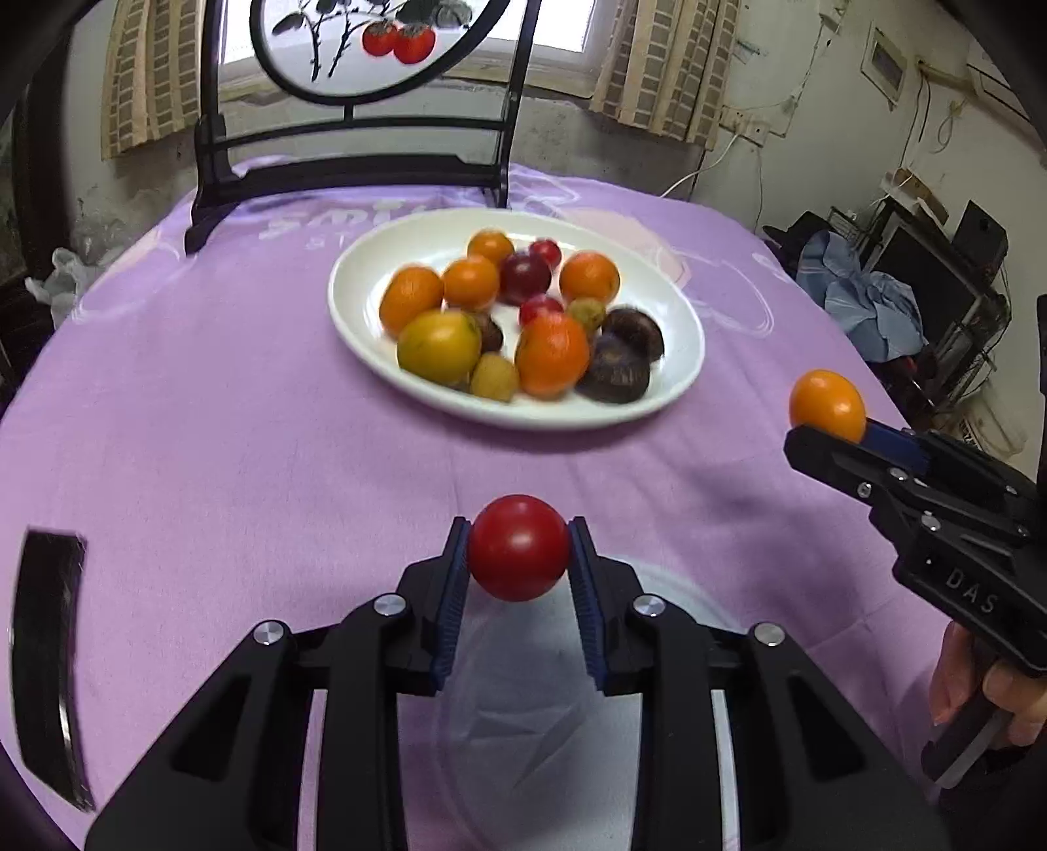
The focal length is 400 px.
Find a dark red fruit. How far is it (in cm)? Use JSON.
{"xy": [517, 539], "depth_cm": 10.4}
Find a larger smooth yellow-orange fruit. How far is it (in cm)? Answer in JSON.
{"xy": [823, 400], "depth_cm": 12.0}
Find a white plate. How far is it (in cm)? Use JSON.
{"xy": [434, 237], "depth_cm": 30.6}
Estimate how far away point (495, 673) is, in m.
0.139
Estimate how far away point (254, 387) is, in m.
0.200
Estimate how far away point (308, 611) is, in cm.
13.8
